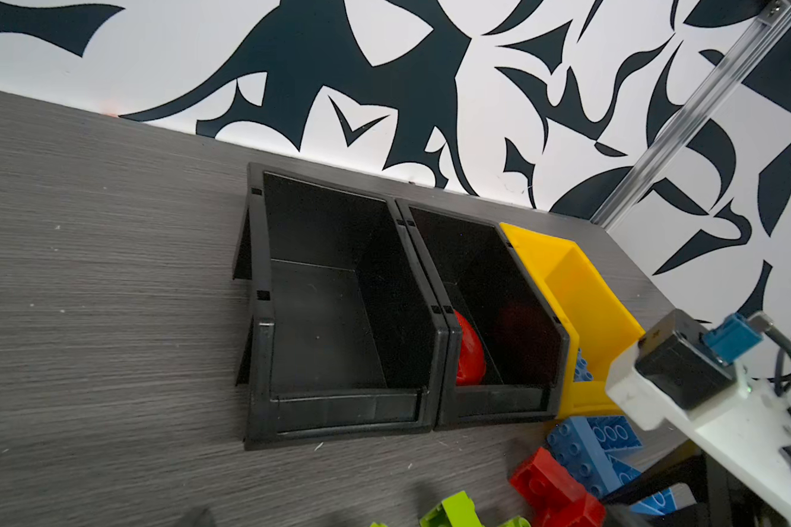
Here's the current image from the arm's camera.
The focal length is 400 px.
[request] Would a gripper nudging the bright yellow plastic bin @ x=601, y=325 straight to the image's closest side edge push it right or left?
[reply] right
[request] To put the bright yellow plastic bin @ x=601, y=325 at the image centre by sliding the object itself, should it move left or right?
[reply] left
